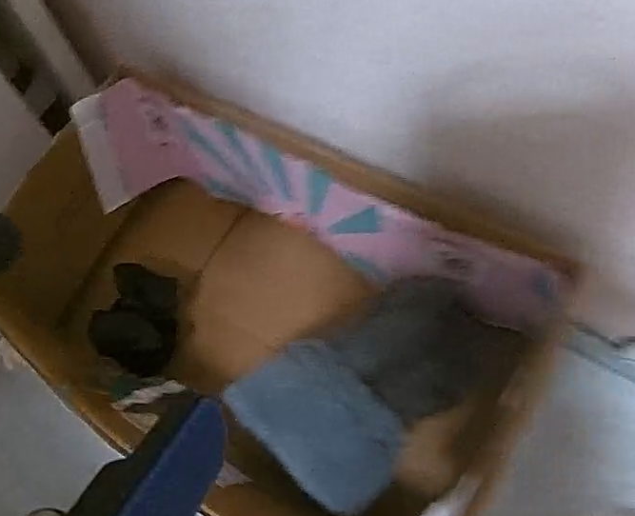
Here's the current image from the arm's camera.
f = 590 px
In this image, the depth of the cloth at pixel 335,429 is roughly 234 millimeters.
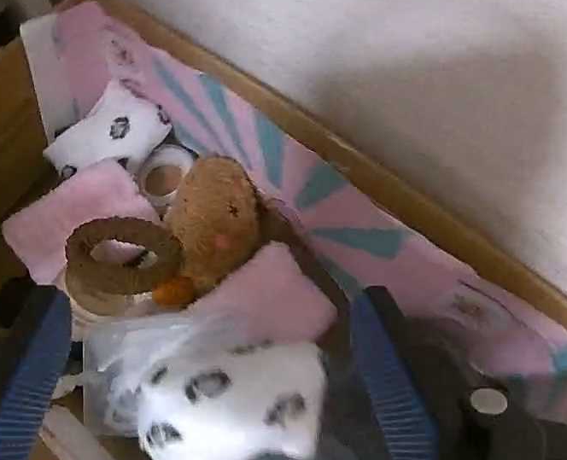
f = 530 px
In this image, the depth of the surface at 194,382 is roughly 161 millimeters.
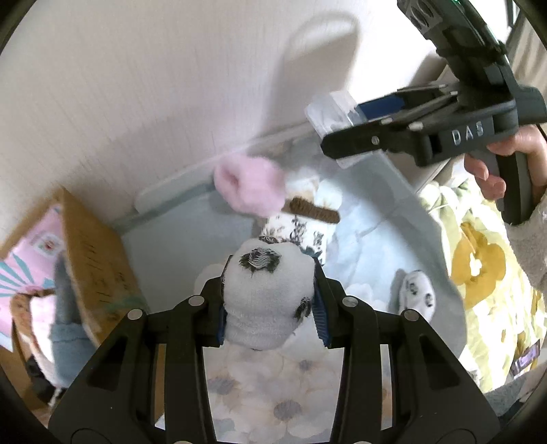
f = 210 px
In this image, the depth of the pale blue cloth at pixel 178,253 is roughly 210 millimeters.
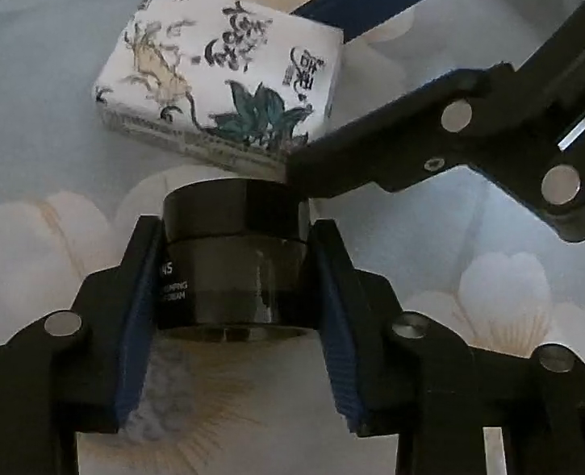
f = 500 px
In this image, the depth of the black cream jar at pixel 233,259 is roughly 105 millimeters.
